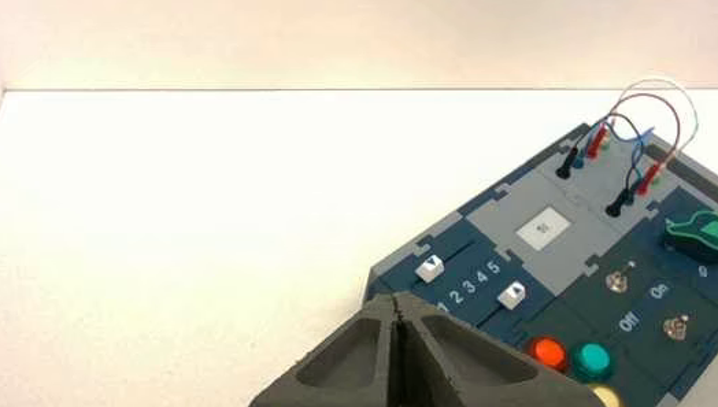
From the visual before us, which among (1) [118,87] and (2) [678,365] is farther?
(1) [118,87]

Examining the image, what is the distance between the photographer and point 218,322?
50.6cm

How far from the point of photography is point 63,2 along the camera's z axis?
1.981 feet

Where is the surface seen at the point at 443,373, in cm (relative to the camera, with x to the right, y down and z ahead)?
(1.3, 2.7, 9.3)

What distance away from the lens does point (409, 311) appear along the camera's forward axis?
0.402 feet

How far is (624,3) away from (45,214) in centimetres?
66.9

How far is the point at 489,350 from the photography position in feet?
0.33

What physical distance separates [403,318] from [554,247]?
0.40m

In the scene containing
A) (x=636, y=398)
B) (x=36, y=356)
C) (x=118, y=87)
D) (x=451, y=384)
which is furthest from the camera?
(x=118, y=87)

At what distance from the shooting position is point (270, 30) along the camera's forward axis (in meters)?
0.66

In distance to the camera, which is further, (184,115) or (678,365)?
(184,115)

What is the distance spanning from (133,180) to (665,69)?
675mm

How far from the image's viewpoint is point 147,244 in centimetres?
54.8

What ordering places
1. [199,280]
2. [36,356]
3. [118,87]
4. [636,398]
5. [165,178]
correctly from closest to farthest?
[636,398]
[36,356]
[199,280]
[165,178]
[118,87]

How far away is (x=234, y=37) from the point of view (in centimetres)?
66.2

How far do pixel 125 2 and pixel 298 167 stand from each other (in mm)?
247

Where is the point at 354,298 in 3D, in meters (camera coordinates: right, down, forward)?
(-0.004, 0.086, 0.536)

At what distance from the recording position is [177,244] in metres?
0.55

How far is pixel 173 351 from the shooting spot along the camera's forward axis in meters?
0.48

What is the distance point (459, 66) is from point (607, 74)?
206mm

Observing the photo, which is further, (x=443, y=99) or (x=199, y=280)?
(x=443, y=99)

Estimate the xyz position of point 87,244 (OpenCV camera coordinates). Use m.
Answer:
(-0.249, 0.038, 0.540)

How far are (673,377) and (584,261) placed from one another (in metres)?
0.11
